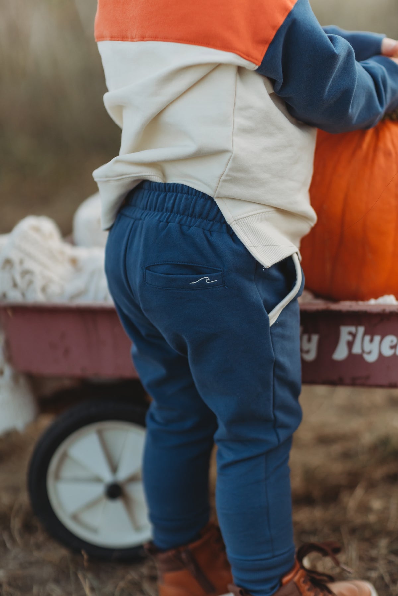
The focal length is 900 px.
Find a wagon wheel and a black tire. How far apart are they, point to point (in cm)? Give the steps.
Wagon wheel: at (92, 479), depth ≈ 141.0 cm
Black tire: at (44, 462), depth ≈ 138.8 cm
Difference in the image plane ≈ 7.9 cm
Depth difference = 141.0 − 138.8 = 2.2 cm
Distance = √(difference in the image plane² + depth difference²) = √(7.9² + 2.2²) = 8.2 cm
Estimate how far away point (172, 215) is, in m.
1.010
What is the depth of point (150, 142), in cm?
102.5
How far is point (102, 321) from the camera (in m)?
1.287
